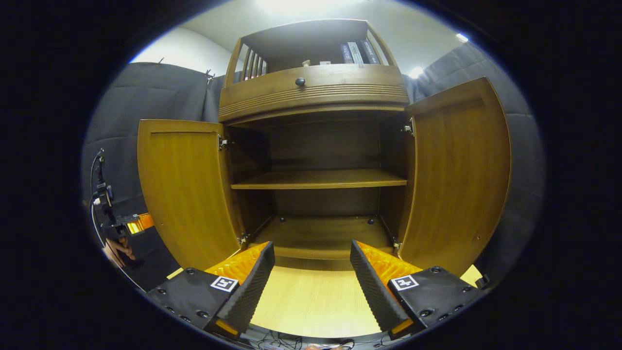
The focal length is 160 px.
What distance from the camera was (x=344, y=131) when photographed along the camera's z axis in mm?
691

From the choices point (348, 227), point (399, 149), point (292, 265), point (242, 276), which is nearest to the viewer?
point (242, 276)

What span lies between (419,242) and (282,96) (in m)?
0.545

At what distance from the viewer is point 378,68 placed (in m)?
0.297

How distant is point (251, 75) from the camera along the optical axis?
1.740 feet

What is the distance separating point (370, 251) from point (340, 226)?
606mm

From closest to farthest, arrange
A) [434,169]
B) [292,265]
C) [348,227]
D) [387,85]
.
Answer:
[434,169], [387,85], [292,265], [348,227]

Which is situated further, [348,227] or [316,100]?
[348,227]

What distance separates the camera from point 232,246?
440 millimetres

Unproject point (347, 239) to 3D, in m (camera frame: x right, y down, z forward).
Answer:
(0.145, 0.280, 0.572)

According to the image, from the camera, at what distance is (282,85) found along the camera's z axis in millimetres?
347

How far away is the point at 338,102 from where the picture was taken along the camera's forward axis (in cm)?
34.3

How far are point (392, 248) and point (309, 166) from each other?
541 millimetres

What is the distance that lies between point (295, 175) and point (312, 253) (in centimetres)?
33.2

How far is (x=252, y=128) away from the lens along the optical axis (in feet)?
1.864

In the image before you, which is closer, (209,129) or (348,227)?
(209,129)

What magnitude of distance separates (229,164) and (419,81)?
1.555 meters

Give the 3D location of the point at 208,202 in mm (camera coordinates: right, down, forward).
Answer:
(-293, 78, 367)

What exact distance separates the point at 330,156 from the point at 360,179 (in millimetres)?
301

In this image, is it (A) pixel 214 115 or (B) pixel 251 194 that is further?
(A) pixel 214 115

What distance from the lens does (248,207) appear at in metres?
0.561

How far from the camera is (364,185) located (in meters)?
0.398

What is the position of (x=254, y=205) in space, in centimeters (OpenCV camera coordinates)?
(-24.1, 12.8, 61.8)
